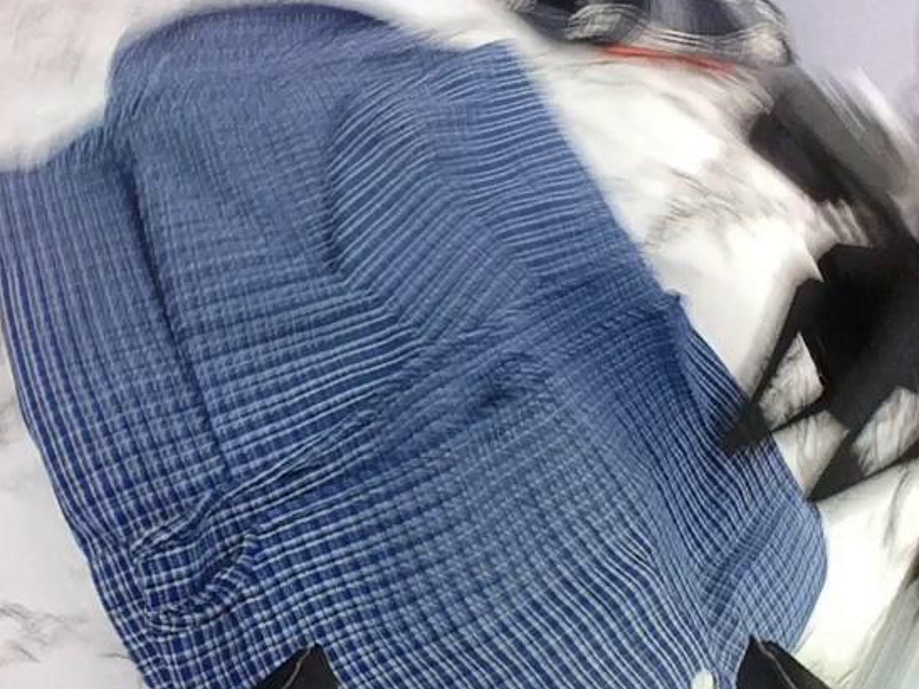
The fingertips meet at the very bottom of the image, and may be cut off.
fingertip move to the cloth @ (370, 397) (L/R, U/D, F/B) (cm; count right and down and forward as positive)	[-6.0, +0.0, +11.9]
